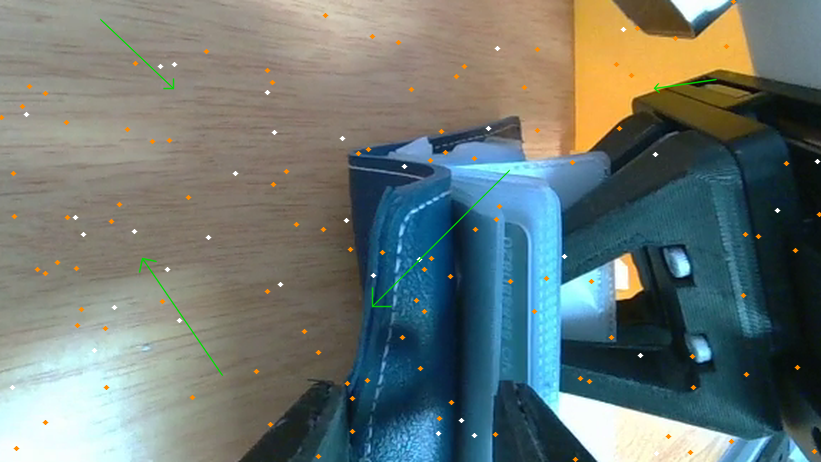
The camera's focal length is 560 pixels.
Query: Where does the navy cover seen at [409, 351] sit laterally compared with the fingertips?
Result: Approximately 2 millimetres left.
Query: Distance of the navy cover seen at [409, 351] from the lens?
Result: Estimated at 91 millimetres.
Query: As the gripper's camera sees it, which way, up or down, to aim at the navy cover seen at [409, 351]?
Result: In the picture, up.
